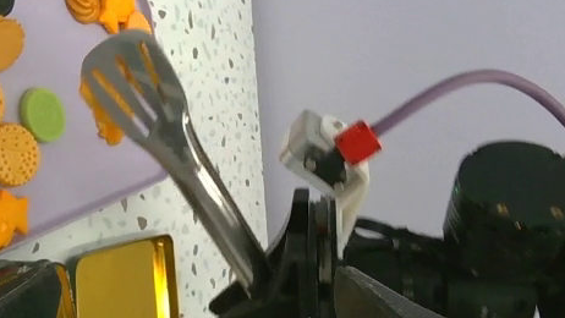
To bring the orange cookie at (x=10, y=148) within the gripper's grasp, should the gripper travel toward the camera image's left side?
yes
After a top-bottom mirror of this image, would the orange cookie sit in the left or right half?
left
